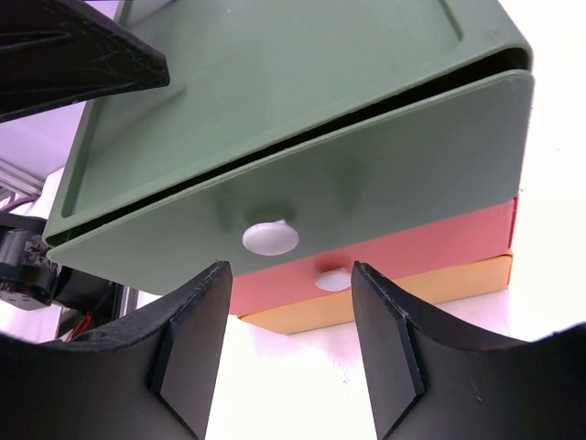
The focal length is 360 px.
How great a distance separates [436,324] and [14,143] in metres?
0.741

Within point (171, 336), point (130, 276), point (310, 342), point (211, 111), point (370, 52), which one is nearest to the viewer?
point (171, 336)

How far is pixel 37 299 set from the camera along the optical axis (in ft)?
1.193

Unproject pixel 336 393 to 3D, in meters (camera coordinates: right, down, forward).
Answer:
(0.036, 0.136, 0.280)

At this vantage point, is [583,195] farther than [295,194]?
Yes

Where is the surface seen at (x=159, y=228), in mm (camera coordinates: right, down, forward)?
(-51, 4, 140)

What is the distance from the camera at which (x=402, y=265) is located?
20.0 centimetres

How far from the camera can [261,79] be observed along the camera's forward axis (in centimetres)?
13.3

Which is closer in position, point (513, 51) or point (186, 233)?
point (513, 51)

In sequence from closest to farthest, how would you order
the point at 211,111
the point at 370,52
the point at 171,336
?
the point at 171,336
the point at 370,52
the point at 211,111

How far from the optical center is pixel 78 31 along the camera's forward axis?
12.6 cm

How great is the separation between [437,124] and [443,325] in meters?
0.057

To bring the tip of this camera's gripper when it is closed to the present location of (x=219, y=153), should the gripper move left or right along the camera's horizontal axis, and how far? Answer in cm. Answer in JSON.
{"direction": "left", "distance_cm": 2.4}

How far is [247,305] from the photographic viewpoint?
9.46 inches

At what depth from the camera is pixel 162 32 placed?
194 mm

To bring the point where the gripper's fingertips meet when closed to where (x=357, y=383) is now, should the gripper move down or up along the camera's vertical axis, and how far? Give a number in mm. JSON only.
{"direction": "down", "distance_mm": 106}

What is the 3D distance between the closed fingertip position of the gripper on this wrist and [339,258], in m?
0.045

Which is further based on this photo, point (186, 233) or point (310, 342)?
point (310, 342)

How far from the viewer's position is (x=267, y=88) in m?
0.129

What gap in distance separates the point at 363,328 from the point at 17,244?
1.216 ft

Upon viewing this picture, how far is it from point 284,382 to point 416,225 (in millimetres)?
211

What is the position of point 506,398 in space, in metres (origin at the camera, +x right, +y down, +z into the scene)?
(0.028, 0.023, 0.046)

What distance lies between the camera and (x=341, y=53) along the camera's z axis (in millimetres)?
118

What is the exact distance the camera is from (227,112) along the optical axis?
134 millimetres

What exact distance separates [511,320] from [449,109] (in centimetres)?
21.3

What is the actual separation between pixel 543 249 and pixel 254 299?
21.2 centimetres

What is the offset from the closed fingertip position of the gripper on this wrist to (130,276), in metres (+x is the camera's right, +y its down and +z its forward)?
(-0.077, 0.007, 0.025)
